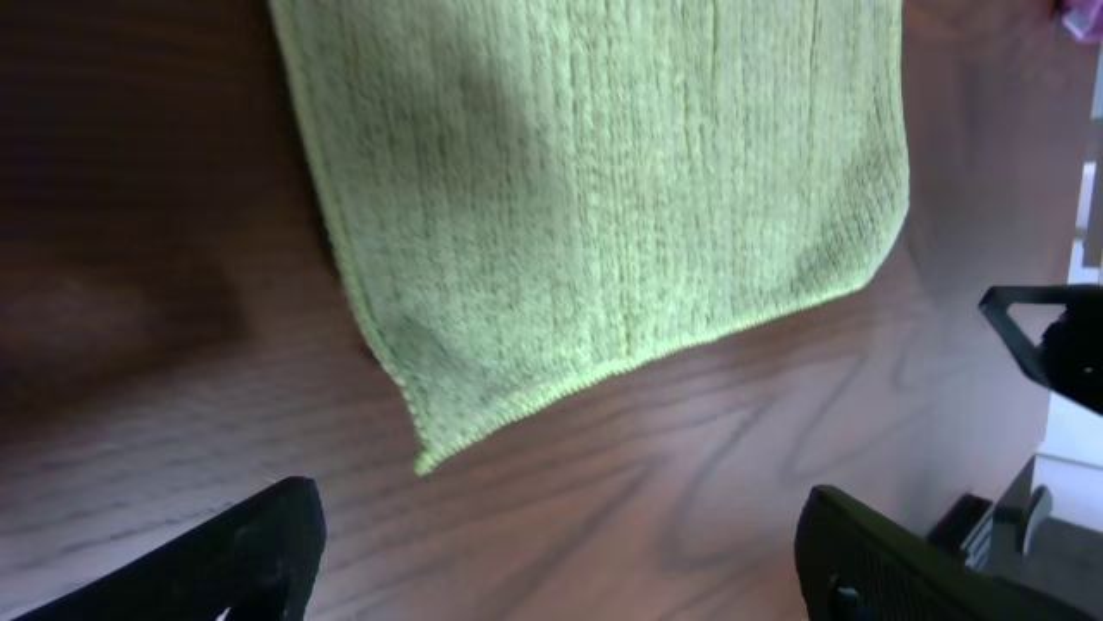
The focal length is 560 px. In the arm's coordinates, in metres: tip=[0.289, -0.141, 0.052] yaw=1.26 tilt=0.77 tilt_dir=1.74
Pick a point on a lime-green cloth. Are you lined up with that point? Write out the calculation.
Lime-green cloth: at (610, 166)
Where the gripper would land if lowered straight down: (434, 443)
Offset right in the picture ≈ 0.073 m
Offset up in the picture ≈ 0.069 m
Picture right, in the arm's axes = (cos(yaw), sin(yaw)) = (cos(1.26), sin(1.26)) = (0.306, 0.952)
Picture up, in the arm's axes = (-sin(yaw), cos(yaw)) = (-0.952, 0.306)
Move = offset right * picture right + offset up * picture up = 0.073 * (0.306, 0.952) + 0.069 * (-0.952, 0.306) = (-0.043, 0.091) m
New position = tip + move = (0.289, -0.141) + (-0.043, 0.091) = (0.246, -0.050) m
Distance to move = sqrt((-0.043)^2 + 0.091^2) = 0.101 m
Lined up (within 0.02 m)? 0.101 >= 0.02, so no
